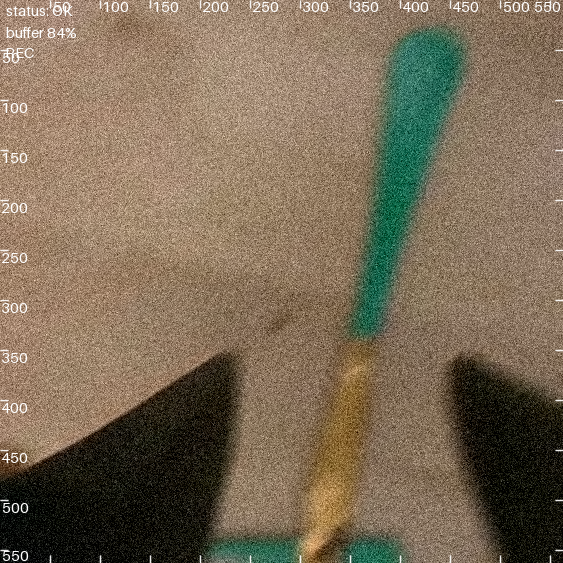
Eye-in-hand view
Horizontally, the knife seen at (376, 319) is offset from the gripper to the right.
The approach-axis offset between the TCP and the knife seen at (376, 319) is 66 millimetres.
